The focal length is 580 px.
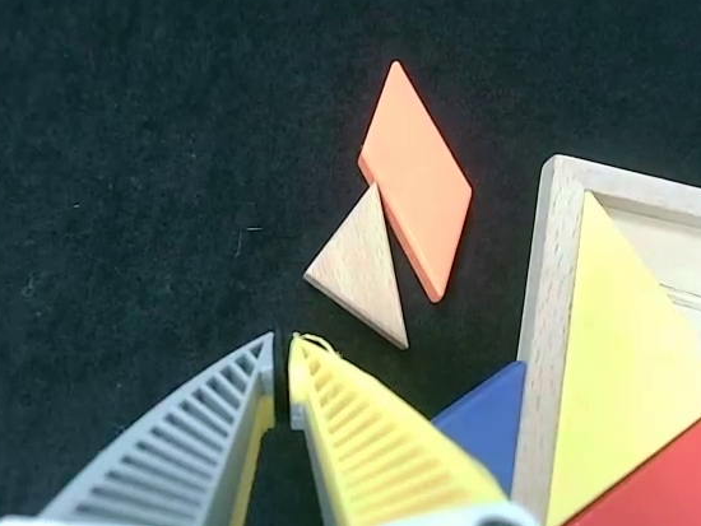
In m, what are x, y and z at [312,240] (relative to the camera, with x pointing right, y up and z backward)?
(-0.011, 0.007, -0.169)

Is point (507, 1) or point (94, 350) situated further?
point (507, 1)

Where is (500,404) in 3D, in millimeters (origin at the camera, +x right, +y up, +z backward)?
(39, -37, -156)

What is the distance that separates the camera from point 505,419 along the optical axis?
0.15m

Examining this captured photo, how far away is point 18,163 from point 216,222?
59mm

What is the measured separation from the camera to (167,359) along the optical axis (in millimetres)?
154

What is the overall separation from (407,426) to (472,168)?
103 mm

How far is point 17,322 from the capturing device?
15.1 cm

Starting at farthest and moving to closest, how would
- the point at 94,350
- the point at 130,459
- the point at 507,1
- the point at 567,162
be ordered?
the point at 507,1 → the point at 567,162 → the point at 94,350 → the point at 130,459

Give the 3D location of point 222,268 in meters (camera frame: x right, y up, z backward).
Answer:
(-0.036, -0.001, -0.163)

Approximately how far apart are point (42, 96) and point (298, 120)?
0.08 metres

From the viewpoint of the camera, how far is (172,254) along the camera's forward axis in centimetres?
16.2

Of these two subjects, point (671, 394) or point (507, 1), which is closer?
point (671, 394)

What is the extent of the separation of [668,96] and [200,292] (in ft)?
0.54

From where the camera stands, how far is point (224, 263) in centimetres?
16.3

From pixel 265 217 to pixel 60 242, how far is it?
5.8 centimetres

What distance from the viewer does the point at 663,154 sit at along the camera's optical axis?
192 mm

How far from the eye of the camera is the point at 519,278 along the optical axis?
174mm

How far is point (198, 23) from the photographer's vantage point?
0.595 ft

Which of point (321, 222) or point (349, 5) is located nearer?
point (321, 222)

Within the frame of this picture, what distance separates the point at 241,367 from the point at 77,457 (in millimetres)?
60

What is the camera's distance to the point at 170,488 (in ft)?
0.27

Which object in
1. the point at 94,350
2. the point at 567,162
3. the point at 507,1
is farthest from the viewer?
the point at 507,1
